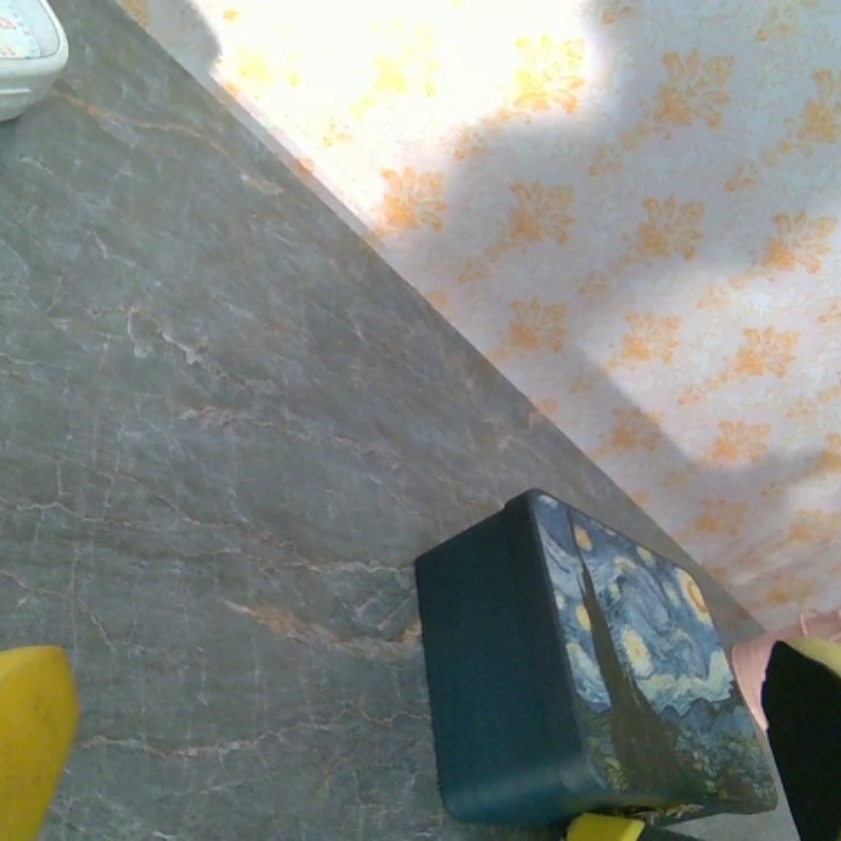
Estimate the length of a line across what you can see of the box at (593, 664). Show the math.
True size ≈ 13.0 cm
Opposite edges: (577, 509), (609, 808)
Size in pixels = √((609 - 577)² + (808 - 509)²) = 301 px
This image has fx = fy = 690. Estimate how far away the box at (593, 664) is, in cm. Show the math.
Depth = focal length × true size / size in pixels = 690 × 13.0 / 301 = 29.8 cm
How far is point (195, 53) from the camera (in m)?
0.460
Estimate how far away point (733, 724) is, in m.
0.344
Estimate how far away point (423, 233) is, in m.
0.525
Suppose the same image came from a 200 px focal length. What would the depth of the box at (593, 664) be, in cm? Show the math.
Depth = focal length × true size / size in pixels = 200 × 13.0 / 301 = 8.6 cm
